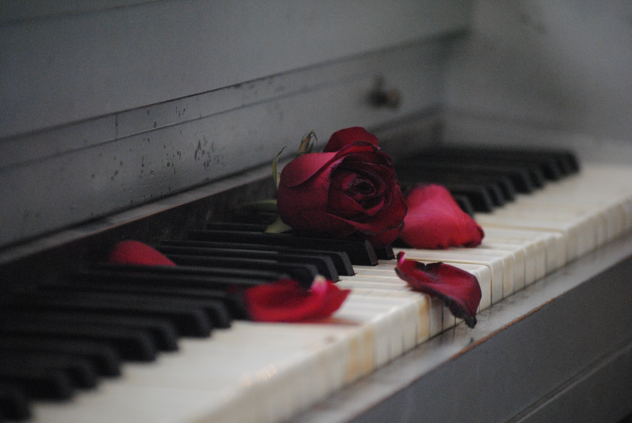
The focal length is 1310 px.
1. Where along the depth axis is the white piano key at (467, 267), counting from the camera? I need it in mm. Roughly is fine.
Approx. 533 millimeters.
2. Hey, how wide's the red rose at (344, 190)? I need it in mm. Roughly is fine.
Approx. 50 millimeters.
